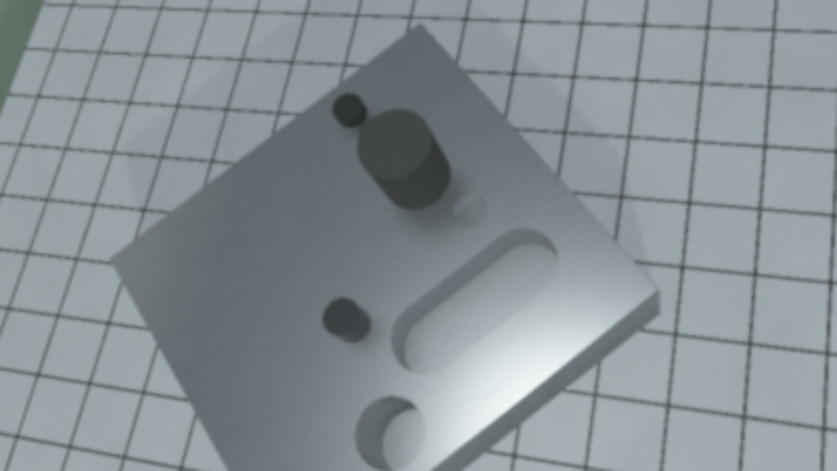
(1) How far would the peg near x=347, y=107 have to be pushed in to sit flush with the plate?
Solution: About 7 mm.
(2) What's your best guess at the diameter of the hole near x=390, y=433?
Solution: About 34 mm.
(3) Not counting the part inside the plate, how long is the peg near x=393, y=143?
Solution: About 39 mm.
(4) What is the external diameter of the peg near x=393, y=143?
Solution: About 36 mm.
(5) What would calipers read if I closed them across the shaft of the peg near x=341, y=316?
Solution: About 19 mm.
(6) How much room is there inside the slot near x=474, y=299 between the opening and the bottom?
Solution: About 24 mm.
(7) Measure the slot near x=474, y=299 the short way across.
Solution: About 35 mm.
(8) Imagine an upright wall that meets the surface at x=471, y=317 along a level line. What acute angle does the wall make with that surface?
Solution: About 90°.
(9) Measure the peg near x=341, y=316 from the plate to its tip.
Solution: About 16 mm.
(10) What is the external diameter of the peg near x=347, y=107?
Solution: About 17 mm.
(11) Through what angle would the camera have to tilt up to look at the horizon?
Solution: About 65°.
